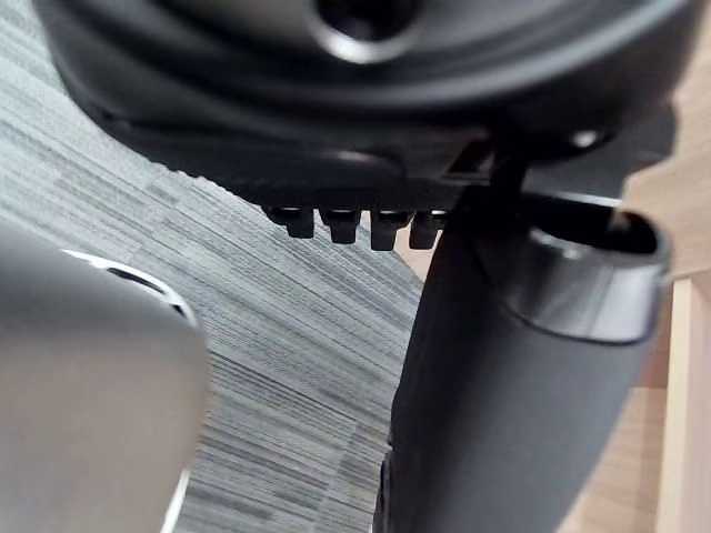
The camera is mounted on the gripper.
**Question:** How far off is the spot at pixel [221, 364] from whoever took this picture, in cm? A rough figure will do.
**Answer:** 53 centimeters.

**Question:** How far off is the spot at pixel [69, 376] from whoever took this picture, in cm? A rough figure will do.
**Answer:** 12 centimeters.

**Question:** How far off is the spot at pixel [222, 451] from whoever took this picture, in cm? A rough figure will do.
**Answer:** 51 centimeters.

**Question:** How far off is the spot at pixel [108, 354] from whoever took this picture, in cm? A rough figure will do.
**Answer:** 14 centimeters.

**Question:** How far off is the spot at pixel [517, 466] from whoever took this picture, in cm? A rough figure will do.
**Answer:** 5 centimeters.

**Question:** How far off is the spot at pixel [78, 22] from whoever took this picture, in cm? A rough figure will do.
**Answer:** 4 centimeters.

